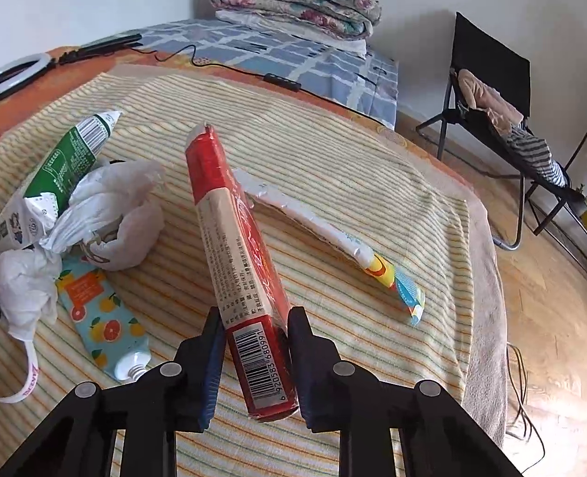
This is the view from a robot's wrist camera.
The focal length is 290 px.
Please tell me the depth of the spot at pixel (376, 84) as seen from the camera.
70.6 cm.

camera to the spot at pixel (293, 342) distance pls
9.5 cm.

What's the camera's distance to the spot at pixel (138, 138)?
25.5 cm.

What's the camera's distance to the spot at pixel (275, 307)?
11.6 cm.

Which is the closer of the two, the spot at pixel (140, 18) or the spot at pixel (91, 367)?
The spot at pixel (91, 367).

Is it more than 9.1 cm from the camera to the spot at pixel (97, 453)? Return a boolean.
False

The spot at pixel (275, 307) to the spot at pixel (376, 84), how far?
79.0 cm.

